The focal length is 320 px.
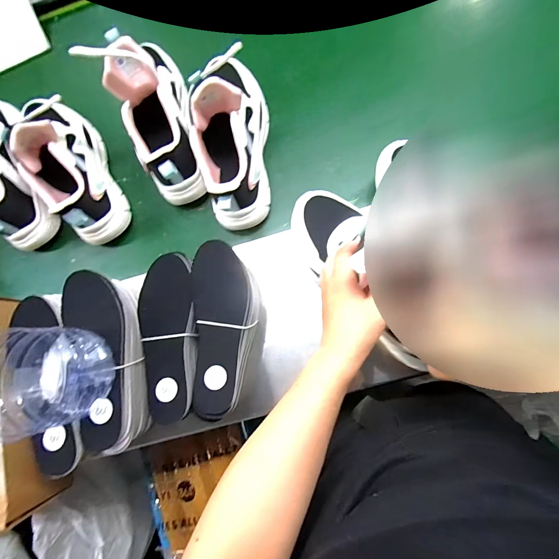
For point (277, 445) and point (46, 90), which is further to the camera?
point (46, 90)

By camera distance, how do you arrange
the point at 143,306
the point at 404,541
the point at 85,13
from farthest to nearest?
the point at 85,13 → the point at 143,306 → the point at 404,541

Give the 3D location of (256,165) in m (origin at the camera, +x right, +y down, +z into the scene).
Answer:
(-0.032, -0.161, 0.456)

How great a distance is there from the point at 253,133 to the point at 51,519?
857 mm

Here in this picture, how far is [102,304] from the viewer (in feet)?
1.276

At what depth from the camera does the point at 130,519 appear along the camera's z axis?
0.743 metres

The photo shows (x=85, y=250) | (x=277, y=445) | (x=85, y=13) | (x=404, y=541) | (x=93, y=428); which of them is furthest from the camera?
(x=85, y=13)

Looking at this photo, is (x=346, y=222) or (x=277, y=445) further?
(x=346, y=222)

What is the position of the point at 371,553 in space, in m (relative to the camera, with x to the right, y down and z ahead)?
(0.048, 0.143, 0.169)

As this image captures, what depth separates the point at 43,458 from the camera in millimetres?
372

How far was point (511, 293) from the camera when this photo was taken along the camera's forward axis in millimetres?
545

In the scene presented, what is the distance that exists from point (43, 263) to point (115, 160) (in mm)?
211

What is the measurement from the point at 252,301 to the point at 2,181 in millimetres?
420

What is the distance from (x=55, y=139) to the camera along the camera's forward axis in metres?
0.464

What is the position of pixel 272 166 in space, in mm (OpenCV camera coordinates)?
(-11, -178, 507)

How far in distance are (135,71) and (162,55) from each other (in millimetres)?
106

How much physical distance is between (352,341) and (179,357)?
0.229 m

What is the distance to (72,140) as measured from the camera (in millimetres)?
497

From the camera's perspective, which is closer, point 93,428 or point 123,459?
point 93,428

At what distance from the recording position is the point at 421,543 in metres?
0.167

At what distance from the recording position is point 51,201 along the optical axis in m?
0.453

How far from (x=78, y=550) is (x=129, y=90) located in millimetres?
902

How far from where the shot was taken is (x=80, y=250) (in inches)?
21.02
